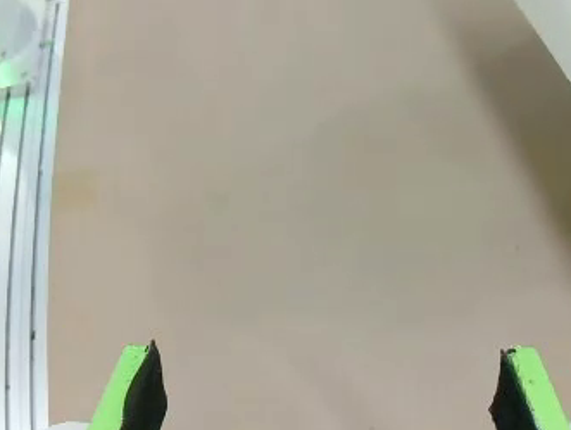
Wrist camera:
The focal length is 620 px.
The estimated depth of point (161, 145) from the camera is fifty-six centimetres.
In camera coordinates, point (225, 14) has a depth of sixty-four centimetres.
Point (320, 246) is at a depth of fifty centimetres.
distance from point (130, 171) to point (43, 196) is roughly twenty-two centimetres
